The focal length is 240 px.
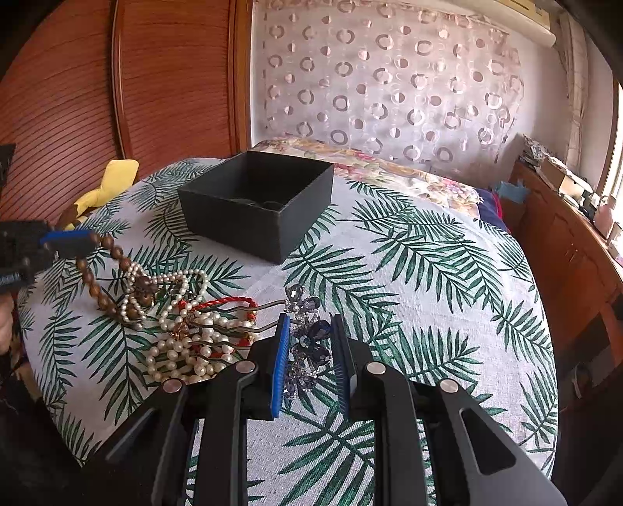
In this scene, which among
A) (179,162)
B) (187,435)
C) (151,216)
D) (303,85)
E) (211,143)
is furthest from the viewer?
(303,85)

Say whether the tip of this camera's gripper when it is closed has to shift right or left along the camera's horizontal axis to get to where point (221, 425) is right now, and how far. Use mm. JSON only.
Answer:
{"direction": "left", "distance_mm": 25}

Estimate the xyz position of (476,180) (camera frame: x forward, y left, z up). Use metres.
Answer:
(1.624, -1.438, 0.710)

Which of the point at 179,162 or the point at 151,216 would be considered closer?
the point at 151,216

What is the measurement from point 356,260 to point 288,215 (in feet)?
0.262

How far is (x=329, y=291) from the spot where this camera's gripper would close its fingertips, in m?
0.073

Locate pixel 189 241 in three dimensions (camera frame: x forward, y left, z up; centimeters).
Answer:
(24.4, 13.6, 2.4)

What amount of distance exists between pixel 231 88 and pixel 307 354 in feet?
4.763

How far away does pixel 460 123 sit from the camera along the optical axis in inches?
55.83

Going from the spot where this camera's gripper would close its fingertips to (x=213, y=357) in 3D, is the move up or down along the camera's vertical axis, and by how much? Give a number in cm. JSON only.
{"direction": "down", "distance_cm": 2.7}

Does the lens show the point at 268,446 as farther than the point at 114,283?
No

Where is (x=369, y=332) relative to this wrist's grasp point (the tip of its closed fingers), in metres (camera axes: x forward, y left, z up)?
(0.042, -0.044, -0.016)

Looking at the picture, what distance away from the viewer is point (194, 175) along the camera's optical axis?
0.385m

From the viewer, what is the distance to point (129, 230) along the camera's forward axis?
25.9cm

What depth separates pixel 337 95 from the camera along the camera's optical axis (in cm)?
168.1

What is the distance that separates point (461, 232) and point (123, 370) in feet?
1.313

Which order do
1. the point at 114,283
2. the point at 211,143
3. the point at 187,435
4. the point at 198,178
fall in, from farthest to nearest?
the point at 211,143 > the point at 198,178 > the point at 114,283 > the point at 187,435

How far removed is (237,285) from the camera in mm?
201

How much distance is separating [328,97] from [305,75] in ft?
0.998

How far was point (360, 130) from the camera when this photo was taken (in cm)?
182.4

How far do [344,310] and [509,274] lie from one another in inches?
8.70

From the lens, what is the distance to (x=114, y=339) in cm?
14.7

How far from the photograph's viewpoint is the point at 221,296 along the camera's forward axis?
0.191 meters

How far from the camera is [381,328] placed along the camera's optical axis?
0.571 feet

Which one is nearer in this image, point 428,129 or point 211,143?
point 211,143

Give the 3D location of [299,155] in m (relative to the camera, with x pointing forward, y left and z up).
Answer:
(1.244, 0.059, 0.597)

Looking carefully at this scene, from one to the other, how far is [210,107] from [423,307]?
1326 millimetres
